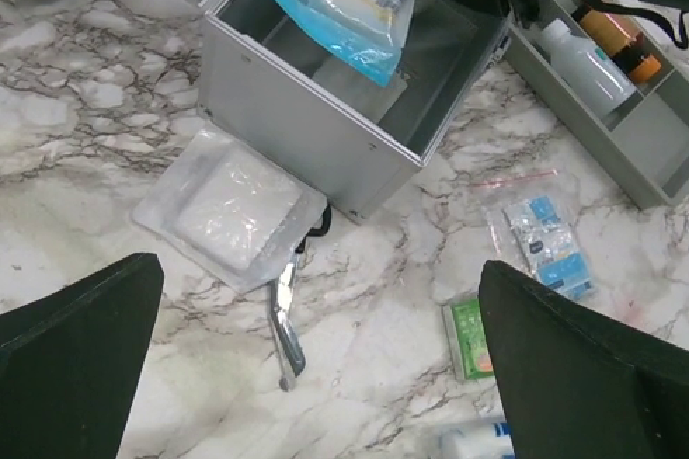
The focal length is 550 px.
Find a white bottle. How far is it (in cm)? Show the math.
Position in the image: (581, 63)
Opposite edges: (549, 25), (619, 105)
Apparent span = sqrt((619 - 549)^2 + (105 - 25)^2) = 106 px
Physical span: about 10.0 cm
Depth = focal length * physical span / apparent span = 550 * 10.0 / 106 = 51.9 cm
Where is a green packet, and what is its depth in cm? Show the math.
Position in the image: (463, 323)
Opposite edges: (459, 304), (476, 379)
Apparent span = sqrt((476 - 459)^2 + (379 - 304)^2) = 77 px
Physical span: about 5.6 cm
Depth = focal length * physical span / apparent span = 550 * 5.6 / 77 = 40.0 cm
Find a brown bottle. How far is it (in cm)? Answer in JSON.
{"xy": [619, 37], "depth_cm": 53.2}
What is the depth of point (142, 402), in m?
0.35
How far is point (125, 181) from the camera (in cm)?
39.5
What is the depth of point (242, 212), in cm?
39.1
